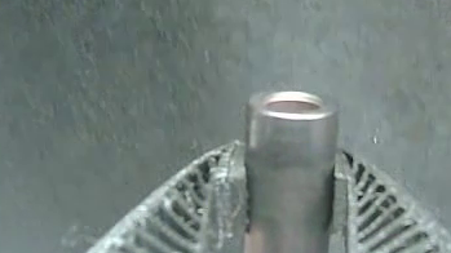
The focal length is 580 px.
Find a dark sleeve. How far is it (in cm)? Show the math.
Location: (290, 185)
Edge pixels: (246, 186), (333, 187)
Apparent span = √((333 − 246)² + (187 − 186)²) = 87 px
Real span ≈ 1.8 cm
Distance from the camera = focal length × real span ÷ apparent span = 580 × 1.8 ÷ 87 = 12.0 cm
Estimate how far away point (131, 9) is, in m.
0.243
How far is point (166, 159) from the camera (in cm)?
23.6
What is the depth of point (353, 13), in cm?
23.6
